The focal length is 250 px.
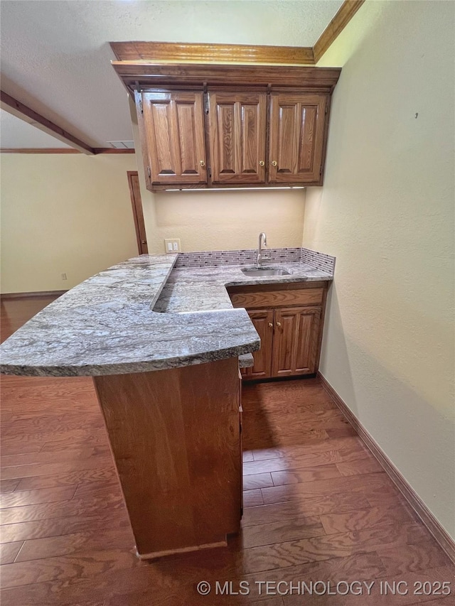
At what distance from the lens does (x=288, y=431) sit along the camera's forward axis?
5.53 ft

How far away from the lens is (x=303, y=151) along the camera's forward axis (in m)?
1.84

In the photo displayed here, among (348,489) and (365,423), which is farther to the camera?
(365,423)

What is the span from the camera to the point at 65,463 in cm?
150

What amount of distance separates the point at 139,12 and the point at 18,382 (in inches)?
118

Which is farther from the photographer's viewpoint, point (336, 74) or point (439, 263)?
point (336, 74)

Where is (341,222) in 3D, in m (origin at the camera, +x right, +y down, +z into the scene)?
(0.78, -0.55, 1.69)

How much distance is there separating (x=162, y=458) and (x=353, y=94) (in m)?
2.17

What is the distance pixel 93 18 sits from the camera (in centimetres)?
144

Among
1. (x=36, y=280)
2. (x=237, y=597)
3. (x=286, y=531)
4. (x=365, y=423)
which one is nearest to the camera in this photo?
(x=237, y=597)

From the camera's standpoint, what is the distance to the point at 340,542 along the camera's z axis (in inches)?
43.3

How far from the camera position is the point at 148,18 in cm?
144

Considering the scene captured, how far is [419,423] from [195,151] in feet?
6.85

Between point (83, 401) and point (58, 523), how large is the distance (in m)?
0.99

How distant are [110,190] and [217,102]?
3395mm

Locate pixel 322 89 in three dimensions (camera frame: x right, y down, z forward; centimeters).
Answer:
(66, -148, 171)

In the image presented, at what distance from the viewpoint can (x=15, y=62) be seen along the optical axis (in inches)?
72.9

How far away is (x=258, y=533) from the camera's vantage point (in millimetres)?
1136

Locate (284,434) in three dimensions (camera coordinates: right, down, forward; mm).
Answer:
(381, 887, 1663)

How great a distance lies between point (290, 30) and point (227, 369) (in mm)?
2159

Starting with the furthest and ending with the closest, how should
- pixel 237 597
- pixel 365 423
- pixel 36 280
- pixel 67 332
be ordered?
pixel 36 280 > pixel 365 423 > pixel 237 597 > pixel 67 332

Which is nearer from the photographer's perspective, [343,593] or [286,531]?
[343,593]

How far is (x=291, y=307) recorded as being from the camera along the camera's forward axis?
1952 mm
